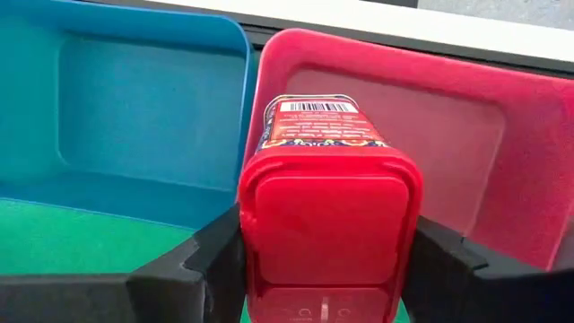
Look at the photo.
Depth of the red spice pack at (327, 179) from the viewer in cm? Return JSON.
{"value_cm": 7.0}

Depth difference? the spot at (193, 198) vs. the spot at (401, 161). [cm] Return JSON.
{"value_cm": 15.7}

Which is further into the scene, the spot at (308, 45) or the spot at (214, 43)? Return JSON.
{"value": "spot at (214, 43)"}

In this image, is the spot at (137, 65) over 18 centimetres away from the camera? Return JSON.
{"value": true}

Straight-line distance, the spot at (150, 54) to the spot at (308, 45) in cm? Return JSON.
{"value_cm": 14.3}

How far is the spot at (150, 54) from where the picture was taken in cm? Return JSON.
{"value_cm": 23.6}

